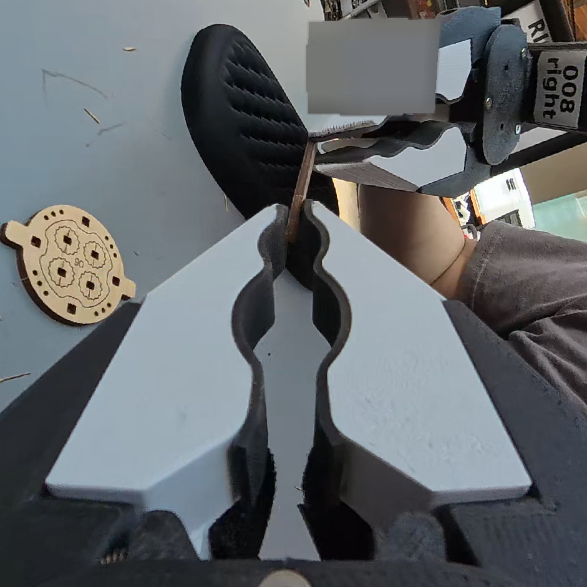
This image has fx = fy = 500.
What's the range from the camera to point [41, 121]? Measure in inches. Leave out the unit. 7
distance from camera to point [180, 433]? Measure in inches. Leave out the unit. 3
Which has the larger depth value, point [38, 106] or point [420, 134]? point [420, 134]
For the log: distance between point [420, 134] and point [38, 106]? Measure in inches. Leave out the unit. 7
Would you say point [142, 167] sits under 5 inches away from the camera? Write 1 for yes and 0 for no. 0
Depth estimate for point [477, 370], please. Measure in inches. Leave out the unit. 3
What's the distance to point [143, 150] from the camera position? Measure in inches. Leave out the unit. 9
